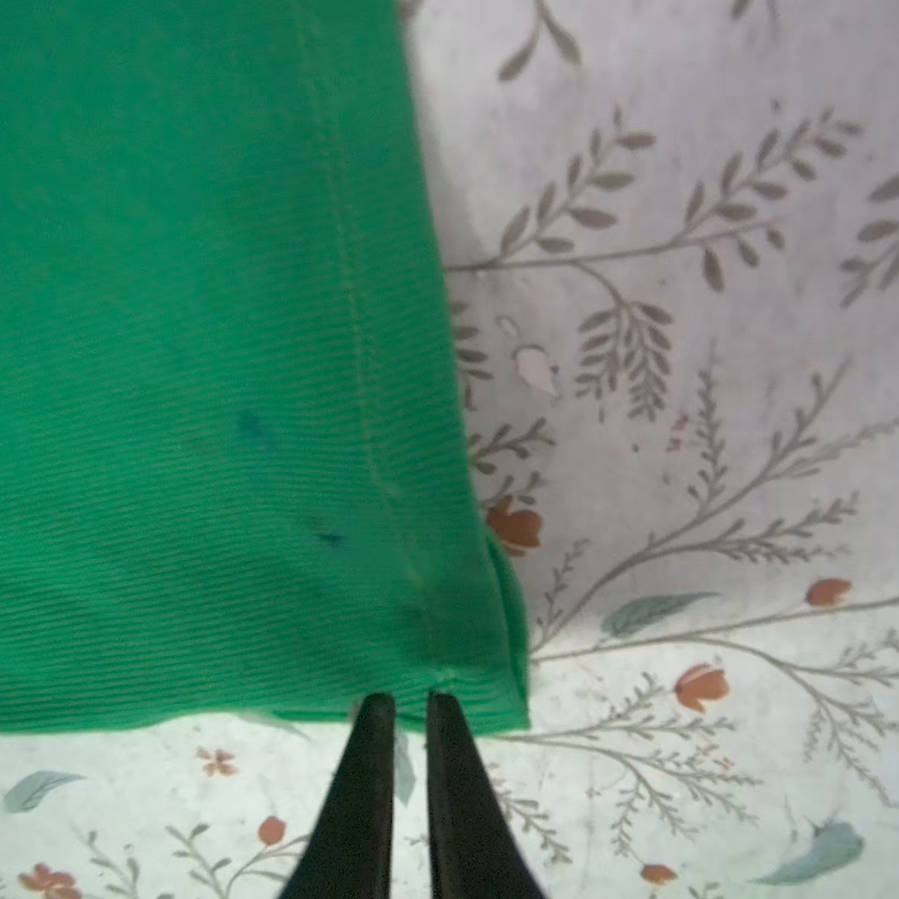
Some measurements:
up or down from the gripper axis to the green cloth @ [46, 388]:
up
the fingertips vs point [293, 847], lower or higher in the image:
higher
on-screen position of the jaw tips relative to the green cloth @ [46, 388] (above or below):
below
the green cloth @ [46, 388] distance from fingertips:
9 cm
